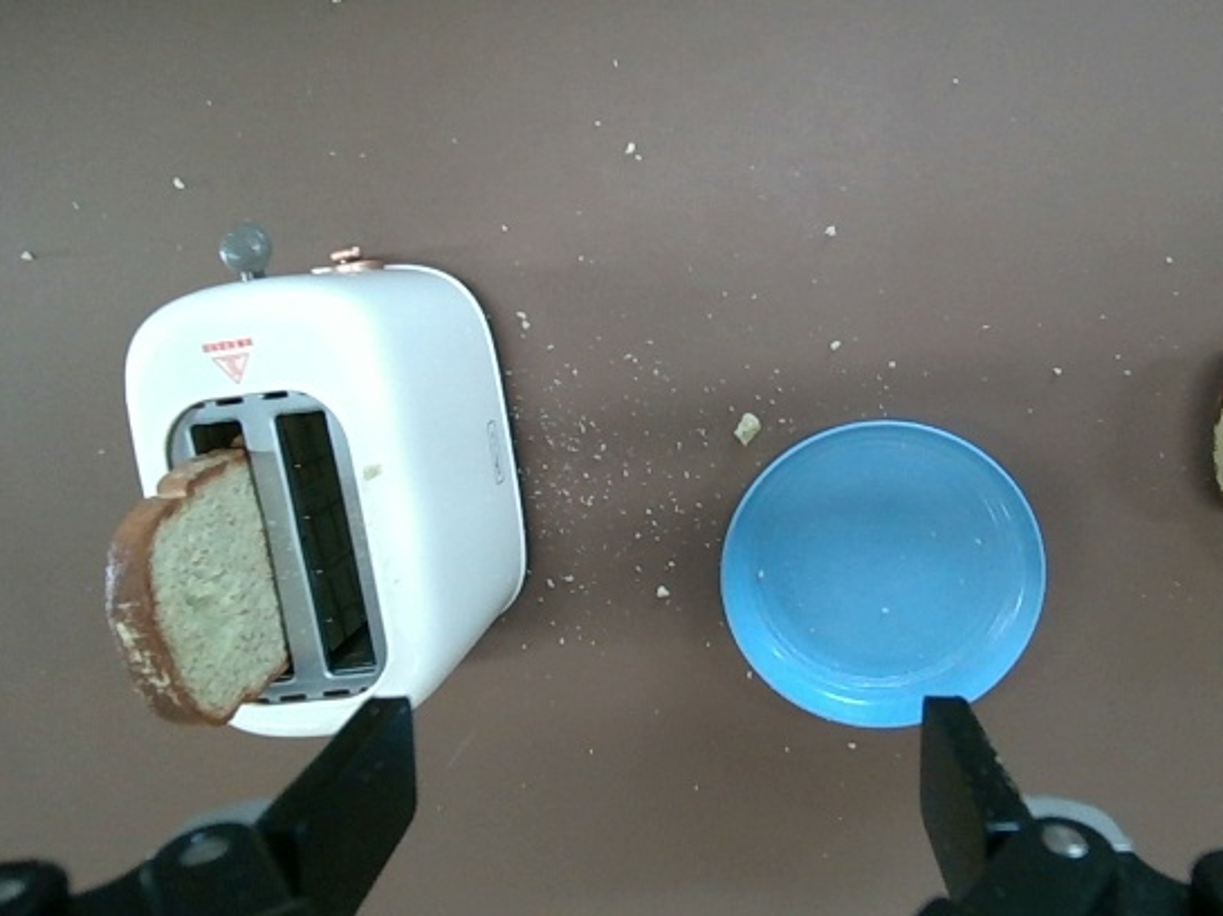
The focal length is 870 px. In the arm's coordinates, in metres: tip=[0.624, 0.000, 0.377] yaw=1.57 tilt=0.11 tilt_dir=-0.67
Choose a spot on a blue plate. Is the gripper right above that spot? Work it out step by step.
Blue plate: pixel (885, 569)
Spot straight below the gripper: (752, 378)
Error right in the picture ≈ 0.083 m
Error up in the picture ≈ -0.121 m
Picture right, in the arm's axes = (cos(yaw), sin(yaw)) = (cos(1.57), sin(1.57)) = (0.001, 1.000)
Picture up, in the arm's axes = (-sin(yaw), cos(yaw)) = (-1.000, 0.001)
Move = error right × picture right + error up × picture up = 0.083 × (0.001, 1.000) + (-0.121) × (-1.000, 0.001) = (0.121, 0.083) m
New position = tip + move = (0.624, 0.000) + (0.121, 0.083) = (0.745, 0.083) m
Length of the move = √(0.121² + 0.083²) = 0.147 m
Lined up (within 0.02 m)? 0.147 ≥ 0.02, so no
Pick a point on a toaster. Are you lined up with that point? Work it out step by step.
Toaster: pixel (351, 371)
Spot straight below the gripper: (752, 378)
Error right in the picture ≈ -0.173 m
Error up in the picture ≈ 0.032 m
Picture right, in the arm's axes = (cos(yaw), sin(yaw)) = (cos(1.57), sin(1.57)) = (0.001, 1.000)
Picture up, in the arm's axes = (-sin(yaw), cos(yaw)) = (-1.000, 0.001)
Move = error right × picture right + error up × picture up = -0.173 × (0.001, 1.000) + 0.032 × (-1.000, 0.001) = (-0.032, -0.173) m
New position = tip + move = (0.624, 0.000) + (-0.032, -0.173) = (0.592, -0.173) m
Length of the move = √((-0.032)² + (-0.173)²) = 0.176 m
Lined up (within 0.02 m)? 0.176 ≥ 0.02, so no
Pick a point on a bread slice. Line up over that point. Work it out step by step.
Bread slice: pixel (191, 600)
Spot straight below the gripper: (752, 378)
Error right in the picture ≈ -0.224 m
Error up in the picture ≈ -0.055 m
Picture right, in the arm's axes = (cos(yaw), sin(yaw)) = (cos(1.57), sin(1.57)) = (0.001, 1.000)
Picture up, in the arm's axes = (-sin(yaw), cos(yaw)) = (-1.000, 0.001)
Move = error right × picture right + error up × picture up = -0.224 × (0.001, 1.000) + (-0.055) × (-1.000, 0.001) = (0.055, -0.224) m
New position = tip + move = (0.624, 0.000) + (0.055, -0.224) = (0.679, -0.224) m
Length of the move = √(0.055² + (-0.224)²) = 0.231 m
Already lined up (within 0.02 m)? 0.231 ≥ 0.02, so no
